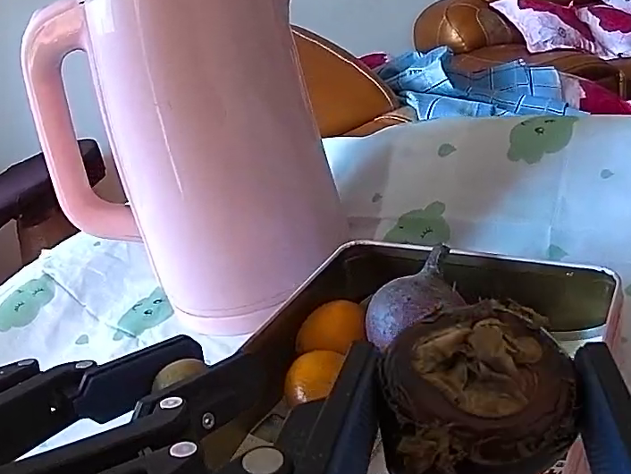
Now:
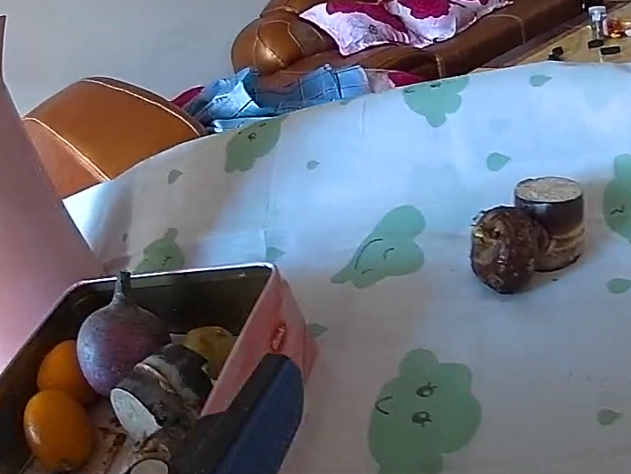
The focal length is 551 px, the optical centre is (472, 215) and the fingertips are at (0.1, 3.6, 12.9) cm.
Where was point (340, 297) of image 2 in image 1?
out of view
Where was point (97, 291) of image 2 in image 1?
[375, 253]
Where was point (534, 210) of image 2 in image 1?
out of view
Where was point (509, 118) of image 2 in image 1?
out of view
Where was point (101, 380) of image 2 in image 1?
[393, 351]
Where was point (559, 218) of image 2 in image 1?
out of view
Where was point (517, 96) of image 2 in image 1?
out of view
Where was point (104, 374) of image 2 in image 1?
[399, 345]
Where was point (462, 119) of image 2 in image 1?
out of view
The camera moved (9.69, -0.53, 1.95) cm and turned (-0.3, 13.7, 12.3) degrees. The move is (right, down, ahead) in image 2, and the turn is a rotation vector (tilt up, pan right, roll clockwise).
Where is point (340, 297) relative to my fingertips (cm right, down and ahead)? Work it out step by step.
Same point in image 1: out of view, so can't triangulate
Depth by eye ≈ 27.6 cm
Right of the camera ≈ -6.8 cm
Down from the camera ≈ 4.2 cm
From the fingertips = (right, down, depth) − fingertips = (-6.8, 4.2, 27.6) − (0.1, 3.6, 12.9) = (-6.9, 0.6, 14.7) cm
Is that point where the fingertips would close? no
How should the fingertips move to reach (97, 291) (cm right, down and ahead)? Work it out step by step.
Same point in image 1: (375, 253)
Lens distortion: too large to triangulate
Depth by eye ≈ 25.4 cm
Right of the camera ≈ -21.0 cm
Down from the camera ≈ 4.3 cm
From the fingertips = (right, down, depth) − fingertips = (-21.0, 4.3, 25.4) − (0.1, 3.6, 12.9) = (-21.1, 0.7, 12.5) cm
Is that point where the fingertips would close? no
